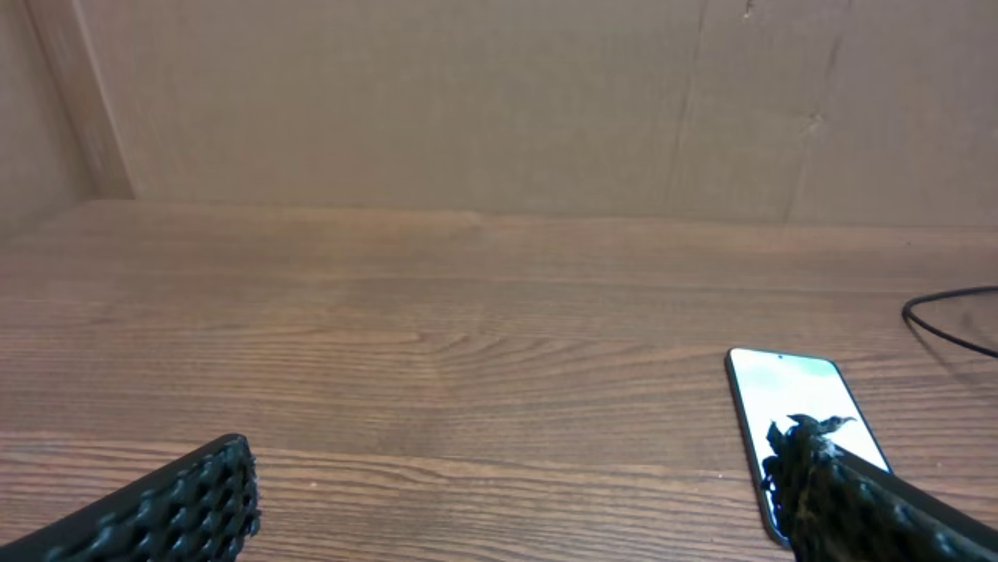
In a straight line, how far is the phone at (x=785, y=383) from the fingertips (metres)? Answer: 0.322
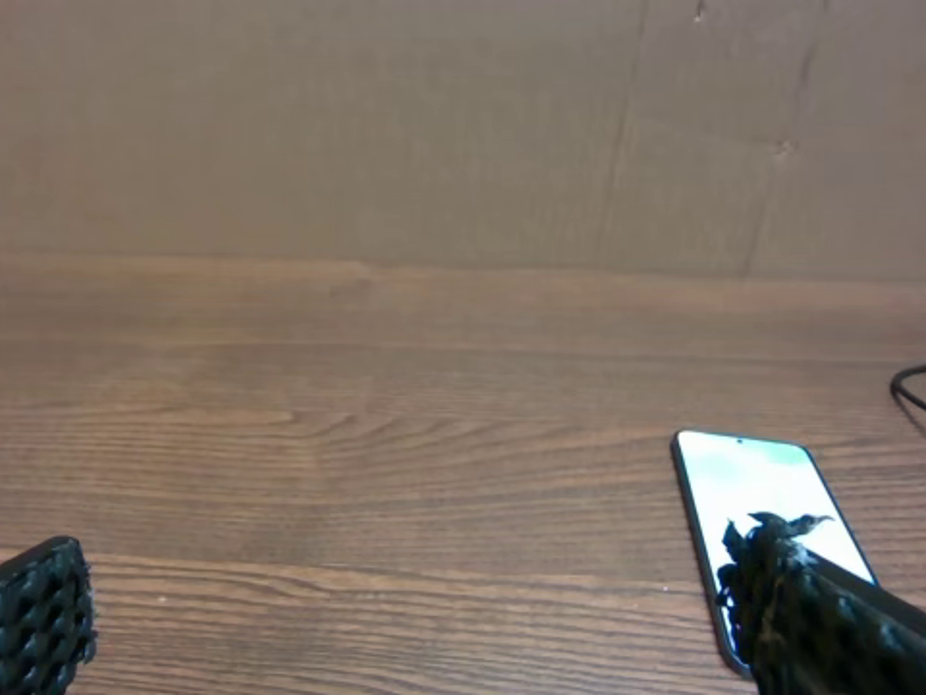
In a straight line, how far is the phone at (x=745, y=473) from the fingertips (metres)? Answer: 0.322
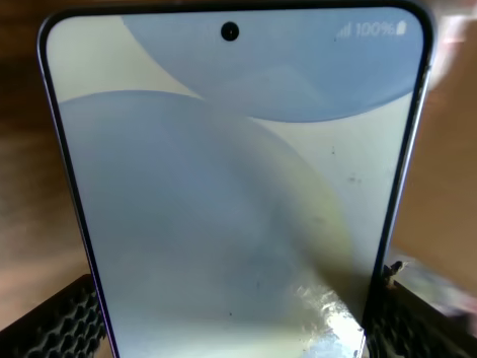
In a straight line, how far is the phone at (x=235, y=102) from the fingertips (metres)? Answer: 0.057
